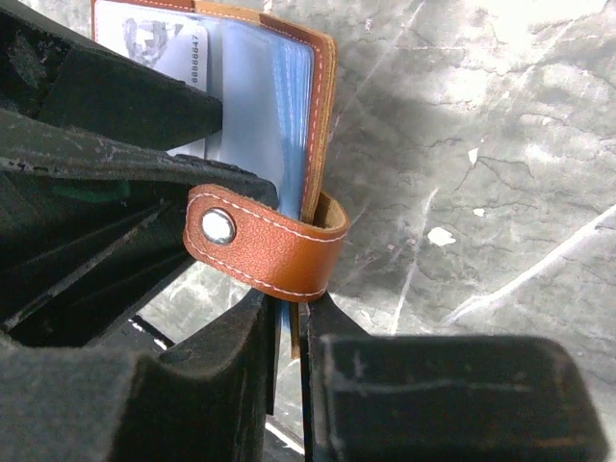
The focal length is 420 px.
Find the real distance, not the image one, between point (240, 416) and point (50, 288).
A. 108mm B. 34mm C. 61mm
C
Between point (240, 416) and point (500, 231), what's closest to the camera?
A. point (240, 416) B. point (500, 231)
A
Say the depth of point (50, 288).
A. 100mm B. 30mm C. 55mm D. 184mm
A
